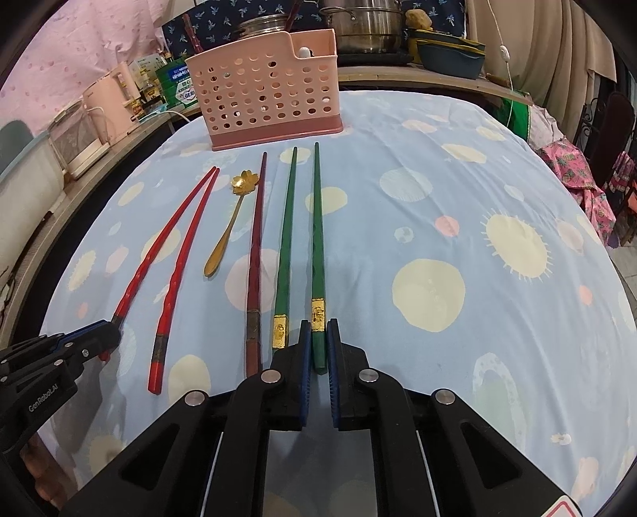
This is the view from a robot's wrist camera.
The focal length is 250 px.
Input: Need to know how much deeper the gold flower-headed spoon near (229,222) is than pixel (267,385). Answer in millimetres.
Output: 125 mm
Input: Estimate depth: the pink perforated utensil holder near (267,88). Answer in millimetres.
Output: 230 mm
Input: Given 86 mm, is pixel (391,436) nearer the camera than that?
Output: yes
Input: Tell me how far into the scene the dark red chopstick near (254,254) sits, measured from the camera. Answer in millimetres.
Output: 166 mm
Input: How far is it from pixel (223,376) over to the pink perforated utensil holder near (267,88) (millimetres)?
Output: 293 mm
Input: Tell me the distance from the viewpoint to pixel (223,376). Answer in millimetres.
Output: 118 mm
